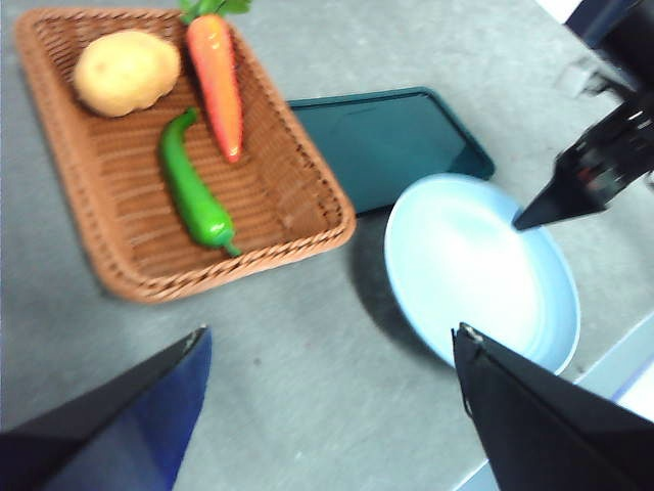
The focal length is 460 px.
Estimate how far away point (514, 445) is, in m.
0.098
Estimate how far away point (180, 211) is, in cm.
37.3
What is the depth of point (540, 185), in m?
0.615
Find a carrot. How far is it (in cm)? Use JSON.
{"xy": [217, 84], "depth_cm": 43.0}
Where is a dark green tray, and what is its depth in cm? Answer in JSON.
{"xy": [384, 138], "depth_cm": 55.2}
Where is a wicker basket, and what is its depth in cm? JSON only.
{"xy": [306, 165], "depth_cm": 40.5}
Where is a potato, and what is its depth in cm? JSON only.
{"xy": [125, 71], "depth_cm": 38.7}
